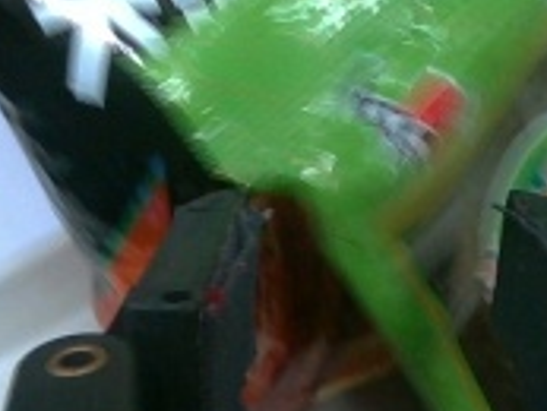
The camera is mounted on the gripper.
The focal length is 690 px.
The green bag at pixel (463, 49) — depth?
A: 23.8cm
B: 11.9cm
B

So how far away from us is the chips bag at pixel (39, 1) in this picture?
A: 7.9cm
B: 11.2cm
B

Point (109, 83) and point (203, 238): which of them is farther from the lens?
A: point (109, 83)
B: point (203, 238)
A

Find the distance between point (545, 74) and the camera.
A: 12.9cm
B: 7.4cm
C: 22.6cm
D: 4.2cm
A

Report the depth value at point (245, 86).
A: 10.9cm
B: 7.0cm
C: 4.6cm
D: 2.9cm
A

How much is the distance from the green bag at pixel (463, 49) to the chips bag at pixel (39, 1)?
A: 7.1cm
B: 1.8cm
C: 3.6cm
A

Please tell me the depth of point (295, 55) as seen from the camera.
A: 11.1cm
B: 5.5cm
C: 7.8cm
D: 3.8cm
A

